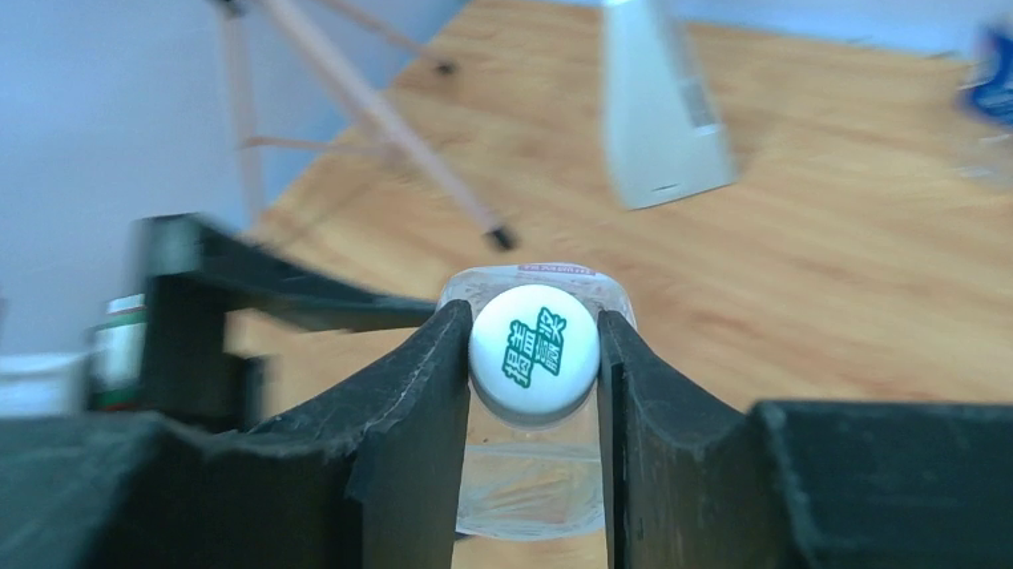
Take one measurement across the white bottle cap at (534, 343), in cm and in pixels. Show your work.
True size ≈ 3.1 cm
Opposite edges: (534, 285), (534, 427)
Size in pixels = 427 - 285 = 142 px
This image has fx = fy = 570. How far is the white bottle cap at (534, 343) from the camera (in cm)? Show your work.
Depth = focal length · true size / size in pixels = 570 · 3.1 / 142 = 12.4 cm
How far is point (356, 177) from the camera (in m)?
0.69
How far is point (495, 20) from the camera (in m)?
0.81
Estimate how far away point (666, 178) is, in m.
0.51
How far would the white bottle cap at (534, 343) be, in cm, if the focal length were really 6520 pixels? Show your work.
Depth = focal length · true size / size in pixels = 6520 · 3.1 / 142 = 142.3 cm
